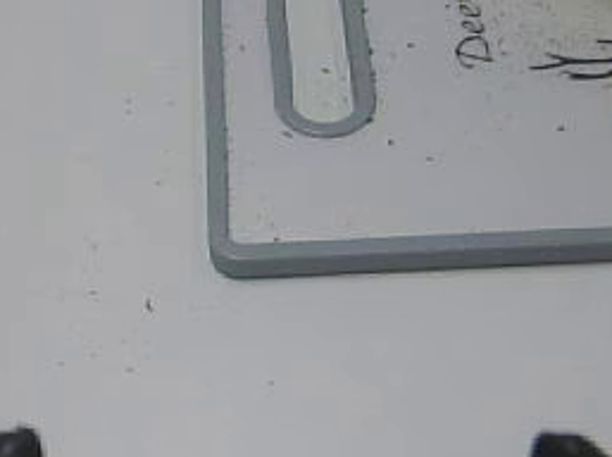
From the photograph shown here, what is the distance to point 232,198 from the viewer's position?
1.421 feet

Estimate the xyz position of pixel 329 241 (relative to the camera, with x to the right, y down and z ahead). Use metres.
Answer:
(0.009, 0.005, 0.420)

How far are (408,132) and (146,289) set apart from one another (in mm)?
119

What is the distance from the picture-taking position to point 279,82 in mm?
468

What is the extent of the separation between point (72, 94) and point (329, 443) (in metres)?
0.184

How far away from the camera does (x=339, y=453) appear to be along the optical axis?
378 mm

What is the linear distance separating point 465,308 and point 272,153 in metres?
0.095

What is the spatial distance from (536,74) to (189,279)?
165mm

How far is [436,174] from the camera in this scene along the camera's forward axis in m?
0.439

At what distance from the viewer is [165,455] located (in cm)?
37.7

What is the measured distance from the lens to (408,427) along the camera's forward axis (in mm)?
384

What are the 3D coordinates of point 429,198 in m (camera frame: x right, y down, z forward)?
(0.046, -0.011, 0.433)

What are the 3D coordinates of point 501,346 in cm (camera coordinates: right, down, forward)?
(6.7, 4.0, 40.3)

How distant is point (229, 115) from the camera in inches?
18.01

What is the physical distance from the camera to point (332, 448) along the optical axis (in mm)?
378

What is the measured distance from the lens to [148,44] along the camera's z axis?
1.598 feet

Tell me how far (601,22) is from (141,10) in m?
0.193
